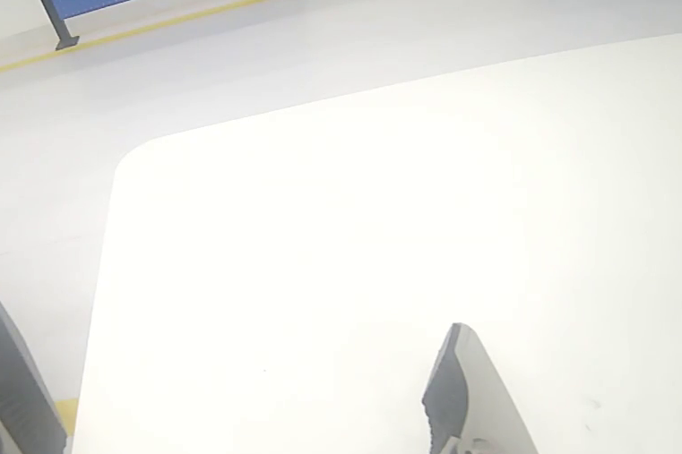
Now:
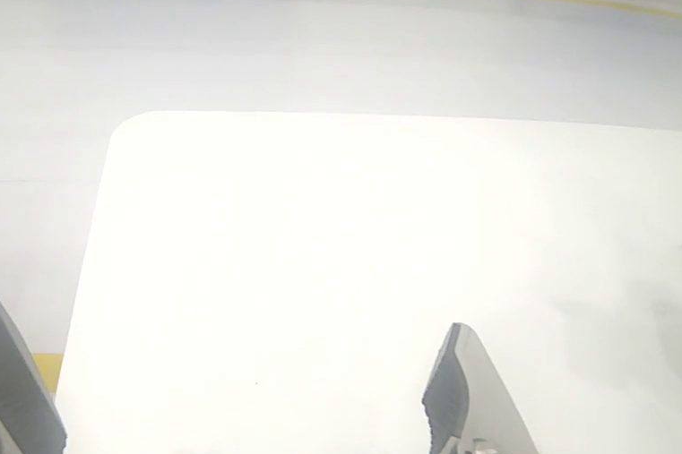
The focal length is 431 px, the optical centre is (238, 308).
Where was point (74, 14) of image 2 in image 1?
[101, 79]
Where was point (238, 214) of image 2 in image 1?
[235, 216]
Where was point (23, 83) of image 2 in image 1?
[66, 151]
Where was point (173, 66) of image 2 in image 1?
[196, 103]
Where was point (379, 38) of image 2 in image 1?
[393, 25]
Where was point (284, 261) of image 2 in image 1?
[283, 251]
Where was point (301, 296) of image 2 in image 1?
[302, 282]
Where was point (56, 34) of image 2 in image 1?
[88, 100]
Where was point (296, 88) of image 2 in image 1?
[317, 94]
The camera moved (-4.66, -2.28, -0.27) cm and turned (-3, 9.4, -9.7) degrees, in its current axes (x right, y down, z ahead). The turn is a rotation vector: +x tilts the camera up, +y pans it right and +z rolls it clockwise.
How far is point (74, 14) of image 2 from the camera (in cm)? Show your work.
Match in image 1: (101, 79)
Lens distortion: too large to triangulate
Depth: about 199.6 cm
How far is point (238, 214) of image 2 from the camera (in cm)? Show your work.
Match in image 1: (235, 216)
Lens distortion: small
Corrected for the turn = (235, 216) rotated by (3, -9.4, 9.7) degrees = (181, 186)
Parallax in x = 181 - 238 = -57 px
Pixels from centre = 181 - 238 = -57 px
Depth = (focal length * move right - pixels from centre * move ahead) / parallax = (431 * (-4.66) - (-57) * (-0.27)) / (-57) = (-2008.46 - 15.39) / (-57) = -2023.85 / (-57) = 35.5 cm
